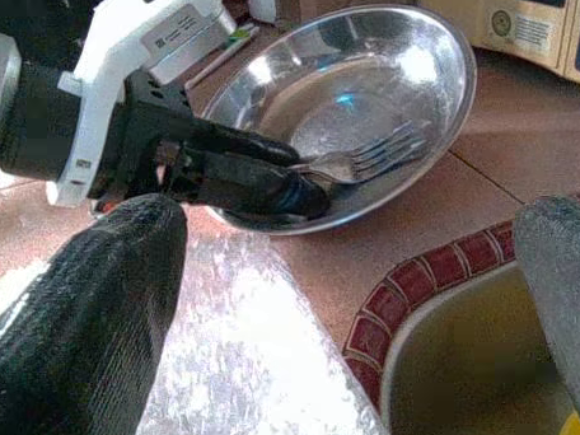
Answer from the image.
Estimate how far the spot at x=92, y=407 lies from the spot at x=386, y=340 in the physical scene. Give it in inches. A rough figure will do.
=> 7 inches.
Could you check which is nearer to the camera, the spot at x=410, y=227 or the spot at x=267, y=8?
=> The spot at x=410, y=227.
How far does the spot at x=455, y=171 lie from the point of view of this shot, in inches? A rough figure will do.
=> 12 inches.
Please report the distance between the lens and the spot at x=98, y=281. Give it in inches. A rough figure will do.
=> 3 inches.
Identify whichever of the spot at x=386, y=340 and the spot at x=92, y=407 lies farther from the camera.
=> The spot at x=386, y=340.
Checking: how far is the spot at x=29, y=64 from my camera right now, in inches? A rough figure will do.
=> 8 inches.
